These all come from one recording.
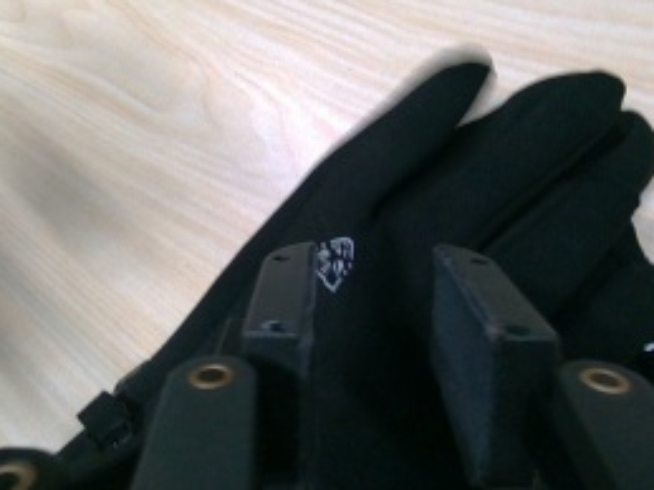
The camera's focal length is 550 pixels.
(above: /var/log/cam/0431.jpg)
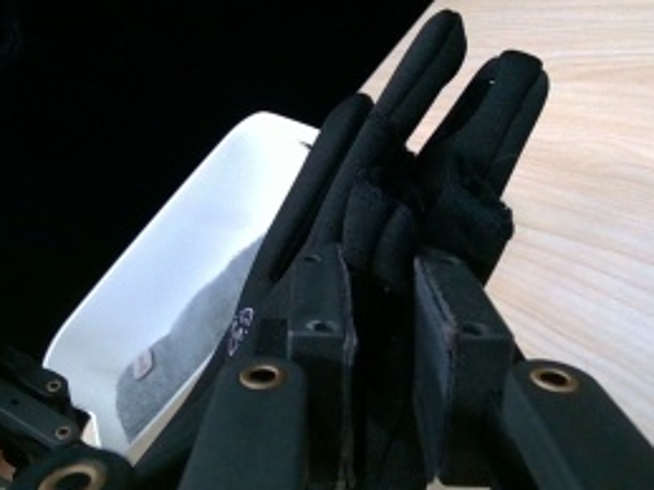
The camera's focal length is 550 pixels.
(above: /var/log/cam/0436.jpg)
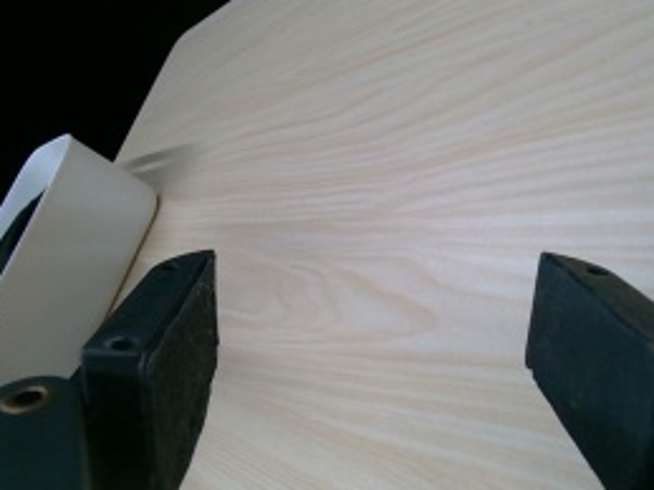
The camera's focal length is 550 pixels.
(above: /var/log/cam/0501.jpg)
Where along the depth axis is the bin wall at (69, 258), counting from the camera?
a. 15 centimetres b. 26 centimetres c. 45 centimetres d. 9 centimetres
c
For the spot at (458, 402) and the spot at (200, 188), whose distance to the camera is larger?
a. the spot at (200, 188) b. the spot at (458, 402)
a
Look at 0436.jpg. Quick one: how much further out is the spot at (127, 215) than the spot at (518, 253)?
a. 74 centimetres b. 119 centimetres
a
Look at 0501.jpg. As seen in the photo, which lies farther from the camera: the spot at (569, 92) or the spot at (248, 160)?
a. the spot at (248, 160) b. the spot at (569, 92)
a
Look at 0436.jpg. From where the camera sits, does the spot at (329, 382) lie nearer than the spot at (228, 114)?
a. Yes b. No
a
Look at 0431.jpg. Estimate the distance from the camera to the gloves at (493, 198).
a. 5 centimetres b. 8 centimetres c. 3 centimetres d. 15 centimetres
d
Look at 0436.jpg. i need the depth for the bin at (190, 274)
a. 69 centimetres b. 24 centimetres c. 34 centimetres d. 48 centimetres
d
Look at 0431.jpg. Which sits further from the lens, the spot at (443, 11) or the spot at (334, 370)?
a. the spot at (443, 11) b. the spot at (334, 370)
a
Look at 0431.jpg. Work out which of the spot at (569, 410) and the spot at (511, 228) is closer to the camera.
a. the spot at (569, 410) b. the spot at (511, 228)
a
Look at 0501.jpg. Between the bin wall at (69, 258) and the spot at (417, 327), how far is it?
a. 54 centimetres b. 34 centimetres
b
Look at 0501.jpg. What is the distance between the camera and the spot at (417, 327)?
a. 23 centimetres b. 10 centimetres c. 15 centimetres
a
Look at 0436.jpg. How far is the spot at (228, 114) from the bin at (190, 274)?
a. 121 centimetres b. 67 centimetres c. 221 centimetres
b
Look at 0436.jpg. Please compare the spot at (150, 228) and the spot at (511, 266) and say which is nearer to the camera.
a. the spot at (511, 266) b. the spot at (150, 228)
a
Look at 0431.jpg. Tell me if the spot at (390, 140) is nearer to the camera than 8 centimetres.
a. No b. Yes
a
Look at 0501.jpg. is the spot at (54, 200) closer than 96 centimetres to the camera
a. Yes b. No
a
